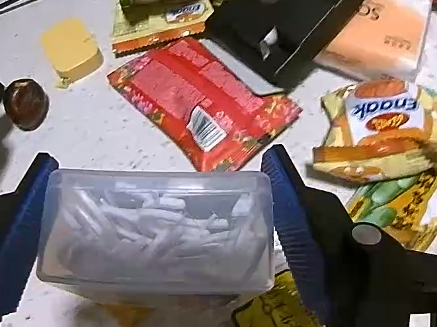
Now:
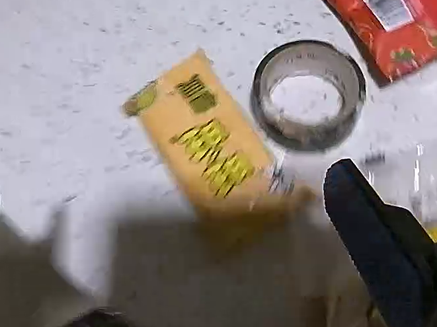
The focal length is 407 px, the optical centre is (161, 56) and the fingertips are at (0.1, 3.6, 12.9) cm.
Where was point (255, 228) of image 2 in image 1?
[141, 309]
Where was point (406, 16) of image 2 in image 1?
[220, 134]
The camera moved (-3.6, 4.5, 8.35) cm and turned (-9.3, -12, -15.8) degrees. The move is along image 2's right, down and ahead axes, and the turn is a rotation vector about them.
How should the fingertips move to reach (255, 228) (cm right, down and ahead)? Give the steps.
In image 1: (141, 309)
Lens distortion: too large to triangulate
Depth by eye ≈ 14.5 cm
Right of the camera ≈ 3.6 cm
Down from the camera ≈ 6.7 cm
Offset = (right, down, depth) - fingertips = (3.6, 6.7, 14.5) - (0.1, 3.6, 12.9) = (3.5, 3.1, 1.6) cm
Would closing now pinch that exact spot? no
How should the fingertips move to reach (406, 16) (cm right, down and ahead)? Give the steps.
In image 1: (220, 134)
Lens distortion: too large to triangulate
Depth by eye ≈ 17.0 cm
Right of the camera ≈ 11.8 cm
Down from the camera ≈ -2.0 cm
Offset = (right, down, depth) - fingertips = (11.8, -2.0, 17.0) - (0.1, 3.6, 12.9) = (11.7, -5.6, 4.1) cm
Would closing now pinch that exact spot? no
